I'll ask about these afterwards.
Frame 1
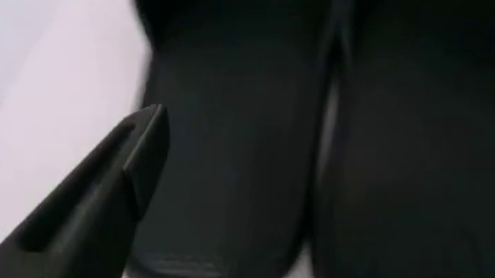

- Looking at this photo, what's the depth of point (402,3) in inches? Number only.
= 7.1
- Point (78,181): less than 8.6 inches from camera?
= yes
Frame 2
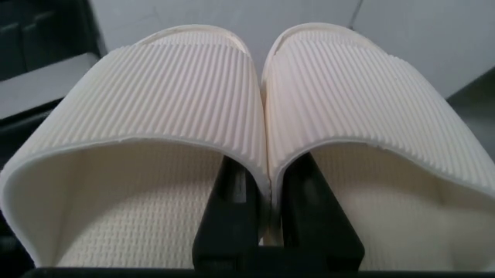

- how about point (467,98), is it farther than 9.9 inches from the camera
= yes
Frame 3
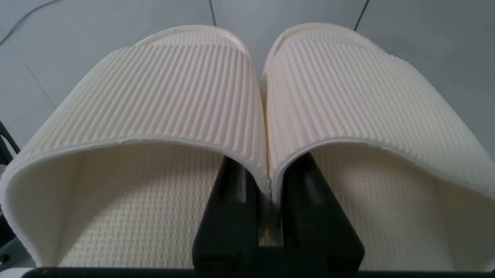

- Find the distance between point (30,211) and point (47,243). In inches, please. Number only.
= 0.7
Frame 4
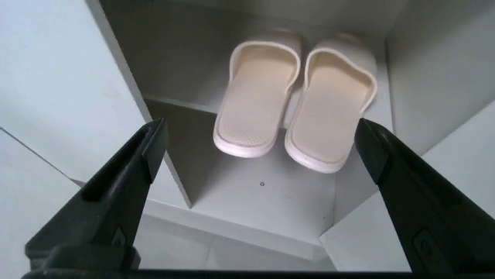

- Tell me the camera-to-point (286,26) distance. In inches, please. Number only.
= 16.2
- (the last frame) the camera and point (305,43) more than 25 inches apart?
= no
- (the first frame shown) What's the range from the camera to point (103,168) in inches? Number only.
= 4.1
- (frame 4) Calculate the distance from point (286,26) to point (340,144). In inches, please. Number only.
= 9.3
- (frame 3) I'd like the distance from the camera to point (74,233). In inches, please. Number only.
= 4.5
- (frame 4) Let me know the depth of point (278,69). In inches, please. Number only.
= 13.4
